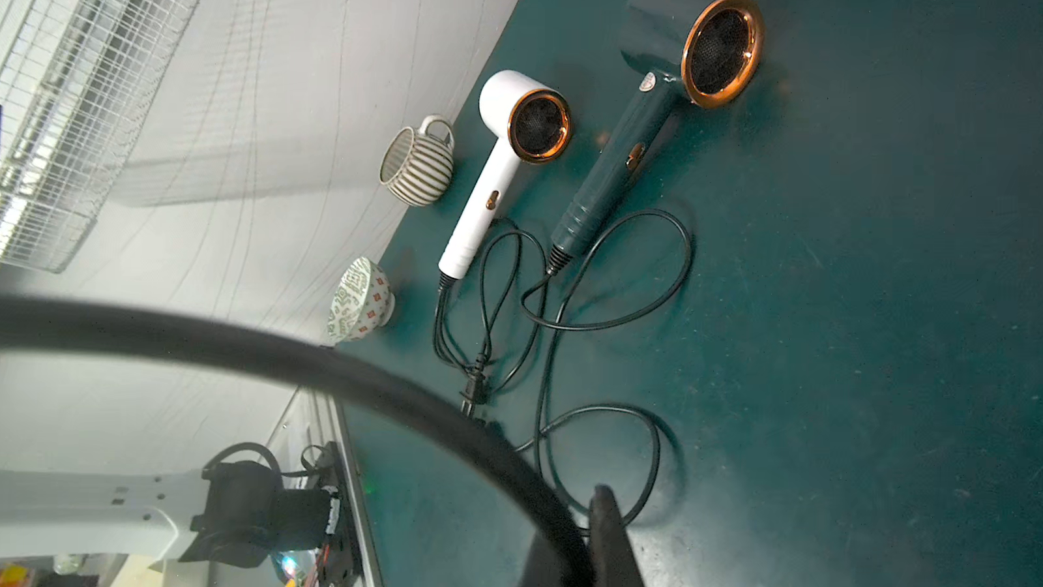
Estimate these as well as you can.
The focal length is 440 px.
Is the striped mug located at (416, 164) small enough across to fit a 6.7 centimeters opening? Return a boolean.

false

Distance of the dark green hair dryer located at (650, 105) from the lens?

Close to 38.0 centimeters.

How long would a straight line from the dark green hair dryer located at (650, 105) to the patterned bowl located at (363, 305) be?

My estimate is 45.5 centimeters.

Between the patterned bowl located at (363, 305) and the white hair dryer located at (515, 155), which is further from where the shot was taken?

The patterned bowl, by depth.

